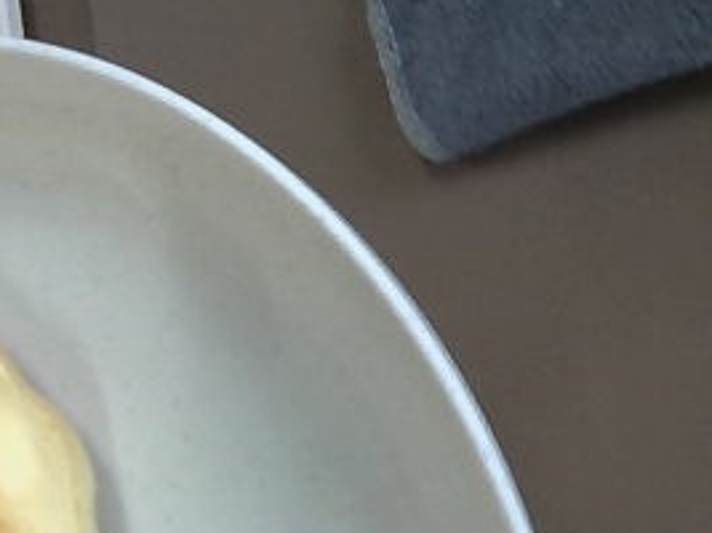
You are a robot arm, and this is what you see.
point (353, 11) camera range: 31cm.
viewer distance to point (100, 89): 19cm.
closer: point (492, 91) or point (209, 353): Point (209, 353).
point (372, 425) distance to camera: 18cm.
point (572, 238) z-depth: 29cm.
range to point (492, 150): 30cm.
